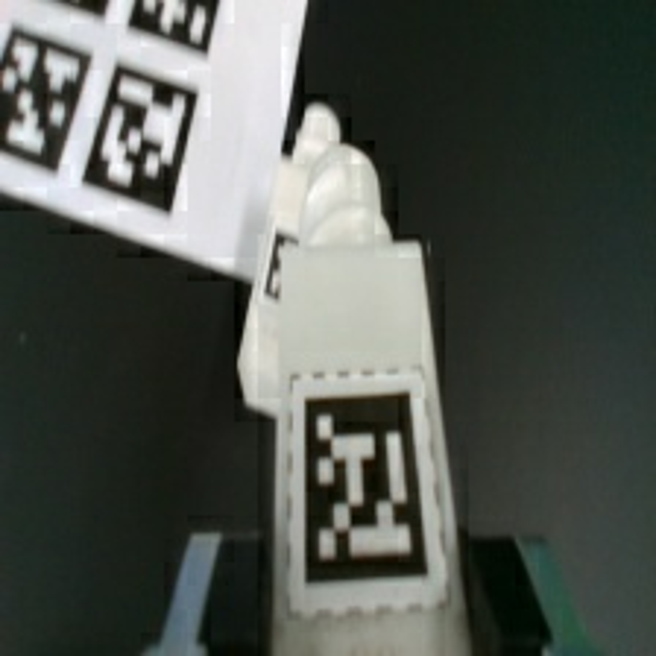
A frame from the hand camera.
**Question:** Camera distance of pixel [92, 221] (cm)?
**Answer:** Roughly 23.9 centimeters.

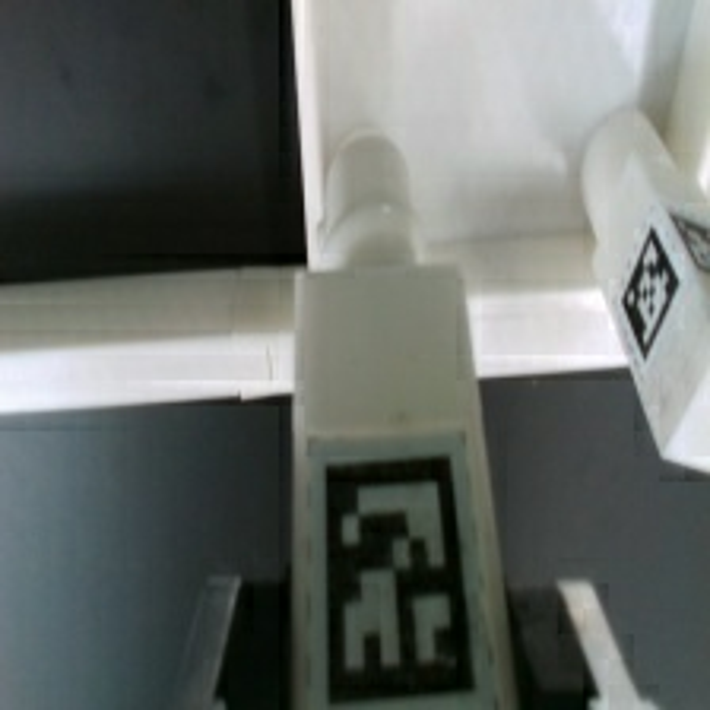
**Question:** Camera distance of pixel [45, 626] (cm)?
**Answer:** Roughly 34.8 centimeters.

